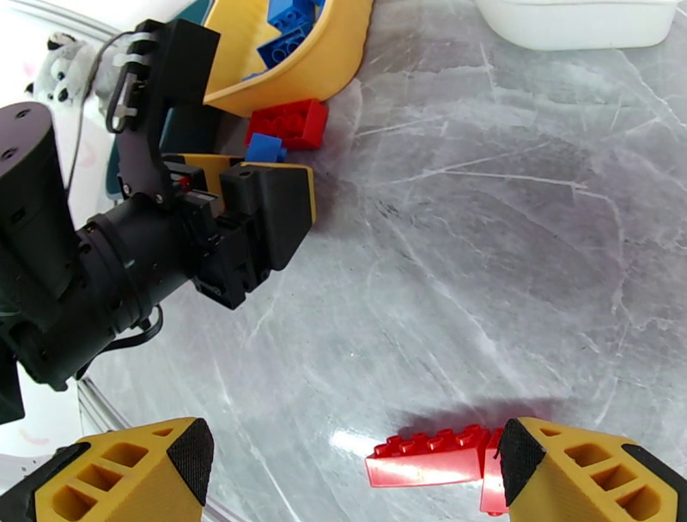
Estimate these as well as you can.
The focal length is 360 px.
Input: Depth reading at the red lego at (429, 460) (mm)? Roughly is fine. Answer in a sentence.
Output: The red lego at (429, 460) is at a depth of 156 millimeters.
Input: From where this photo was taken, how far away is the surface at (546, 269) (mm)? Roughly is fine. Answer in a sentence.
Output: The surface at (546, 269) lies at roughly 168 millimeters from the camera.
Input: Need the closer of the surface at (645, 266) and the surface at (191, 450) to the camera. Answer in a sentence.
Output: Of the surface at (645, 266) and the surface at (191, 450), the camera is closer to the surface at (191, 450).
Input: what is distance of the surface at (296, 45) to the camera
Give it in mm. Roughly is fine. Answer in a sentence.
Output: By my estimate, the surface at (296, 45) is 262 millimeters from the camera.
